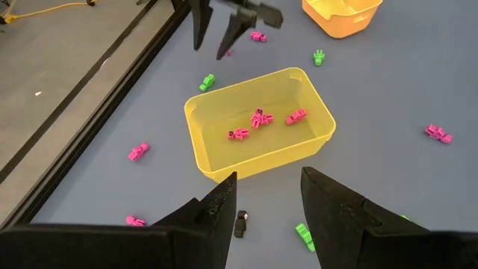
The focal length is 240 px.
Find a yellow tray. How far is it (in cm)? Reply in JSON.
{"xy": [279, 92], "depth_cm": 39.8}
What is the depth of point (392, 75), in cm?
42.0
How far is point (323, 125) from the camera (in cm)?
34.1
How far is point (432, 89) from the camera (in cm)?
39.7
